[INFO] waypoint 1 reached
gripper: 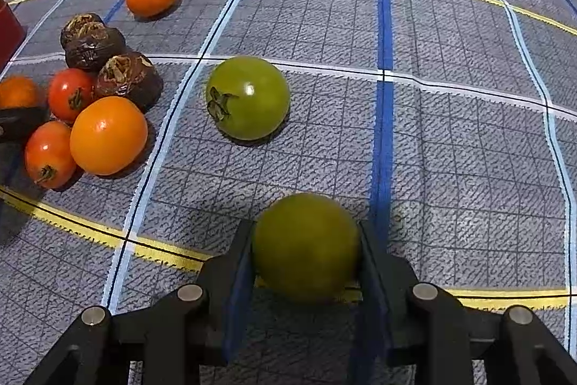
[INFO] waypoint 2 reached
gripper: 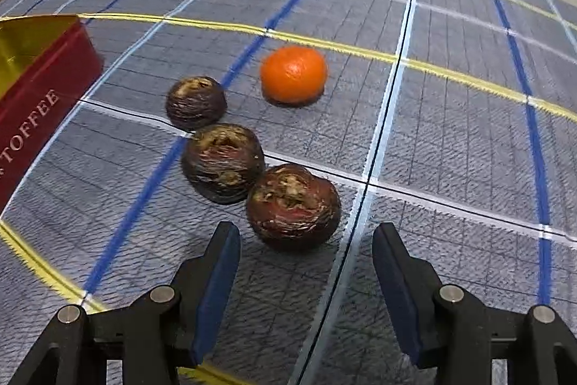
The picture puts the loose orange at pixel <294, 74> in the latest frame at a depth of 17.7 cm.
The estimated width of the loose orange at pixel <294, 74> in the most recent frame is 3.9 cm.
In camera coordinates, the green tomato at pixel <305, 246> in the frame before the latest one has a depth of 9.4 cm.
